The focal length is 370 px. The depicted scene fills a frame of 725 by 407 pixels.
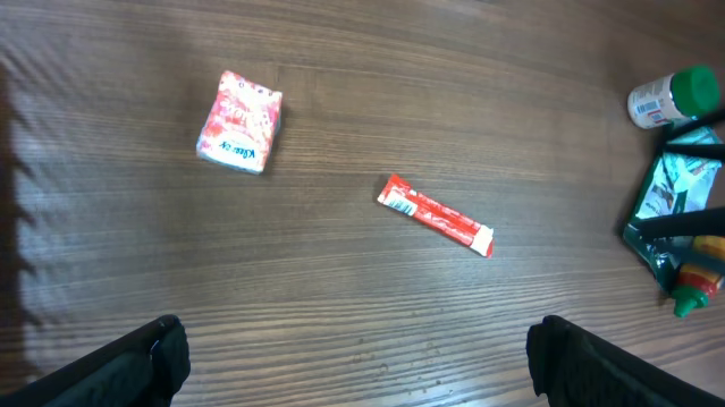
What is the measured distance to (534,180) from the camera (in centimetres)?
46.5

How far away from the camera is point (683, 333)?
54.6cm

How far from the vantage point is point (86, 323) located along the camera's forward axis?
0.887ft

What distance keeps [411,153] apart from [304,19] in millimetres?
174

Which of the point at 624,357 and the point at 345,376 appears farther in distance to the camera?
the point at 345,376

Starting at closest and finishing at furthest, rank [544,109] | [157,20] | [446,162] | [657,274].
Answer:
[157,20] < [446,162] < [544,109] < [657,274]

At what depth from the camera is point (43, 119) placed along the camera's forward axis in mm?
276

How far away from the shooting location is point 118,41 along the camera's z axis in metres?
0.302

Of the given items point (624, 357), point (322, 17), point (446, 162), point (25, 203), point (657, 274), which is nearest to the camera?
point (624, 357)

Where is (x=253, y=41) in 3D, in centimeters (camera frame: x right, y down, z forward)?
(-10.3, -15.3, 34.6)

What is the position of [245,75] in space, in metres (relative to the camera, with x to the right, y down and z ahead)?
(-0.108, -0.118, 0.339)

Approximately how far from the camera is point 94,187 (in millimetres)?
283

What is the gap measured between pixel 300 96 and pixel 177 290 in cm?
20.5

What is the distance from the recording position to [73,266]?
0.272 m

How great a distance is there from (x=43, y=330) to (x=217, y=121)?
196 mm

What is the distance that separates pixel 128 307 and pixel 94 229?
6.6cm

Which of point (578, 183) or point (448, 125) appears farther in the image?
point (578, 183)

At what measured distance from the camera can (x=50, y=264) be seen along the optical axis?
0.875ft

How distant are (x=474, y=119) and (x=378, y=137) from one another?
13.3 cm

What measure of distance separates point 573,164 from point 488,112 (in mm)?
153

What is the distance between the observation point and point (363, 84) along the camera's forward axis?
38.6 cm

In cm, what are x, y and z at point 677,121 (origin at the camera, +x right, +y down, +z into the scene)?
(47.5, -12.3, 54.7)

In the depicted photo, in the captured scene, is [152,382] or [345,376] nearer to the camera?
[152,382]
